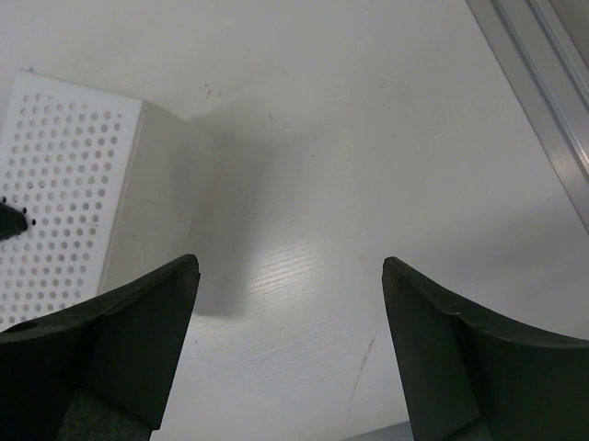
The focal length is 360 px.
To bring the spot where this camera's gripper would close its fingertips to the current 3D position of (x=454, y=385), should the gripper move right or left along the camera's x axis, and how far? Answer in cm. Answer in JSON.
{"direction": "right", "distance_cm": 3.9}

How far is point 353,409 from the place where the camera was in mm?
350

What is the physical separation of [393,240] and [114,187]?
0.25m

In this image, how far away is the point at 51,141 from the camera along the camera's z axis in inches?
9.73

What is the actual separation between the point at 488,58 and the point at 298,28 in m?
0.20

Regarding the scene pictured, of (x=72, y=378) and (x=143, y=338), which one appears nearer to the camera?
(x=72, y=378)

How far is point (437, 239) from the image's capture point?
13.81 inches

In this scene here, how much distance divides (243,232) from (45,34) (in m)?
0.40

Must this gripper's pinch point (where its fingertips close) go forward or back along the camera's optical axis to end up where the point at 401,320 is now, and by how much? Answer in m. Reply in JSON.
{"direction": "back", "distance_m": 0.027}

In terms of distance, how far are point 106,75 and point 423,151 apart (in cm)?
40.1

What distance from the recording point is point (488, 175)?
34.7 centimetres

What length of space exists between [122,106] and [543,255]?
371 mm

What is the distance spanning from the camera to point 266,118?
1.322 ft

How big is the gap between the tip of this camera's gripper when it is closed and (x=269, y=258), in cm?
23.8

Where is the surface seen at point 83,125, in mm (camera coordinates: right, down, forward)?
(-150, -63, 245)

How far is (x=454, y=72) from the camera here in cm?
36.5

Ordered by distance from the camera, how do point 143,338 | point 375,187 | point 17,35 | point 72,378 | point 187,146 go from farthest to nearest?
point 17,35
point 375,187
point 187,146
point 143,338
point 72,378

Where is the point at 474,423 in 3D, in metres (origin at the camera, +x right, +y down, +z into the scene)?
(0.035, 0.042, 0.073)

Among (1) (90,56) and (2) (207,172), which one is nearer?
(2) (207,172)

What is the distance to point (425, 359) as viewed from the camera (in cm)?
9.7

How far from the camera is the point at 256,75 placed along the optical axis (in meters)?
0.41

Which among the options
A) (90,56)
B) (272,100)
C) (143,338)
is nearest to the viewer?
(143,338)

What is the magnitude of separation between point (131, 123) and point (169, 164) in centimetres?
5.9

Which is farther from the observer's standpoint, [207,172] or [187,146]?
[207,172]

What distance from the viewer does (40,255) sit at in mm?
249

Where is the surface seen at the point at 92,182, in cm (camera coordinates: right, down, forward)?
(-14.5, -2.4, 24.6)

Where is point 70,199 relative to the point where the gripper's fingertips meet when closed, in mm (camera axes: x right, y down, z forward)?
(-154, -31, 97)
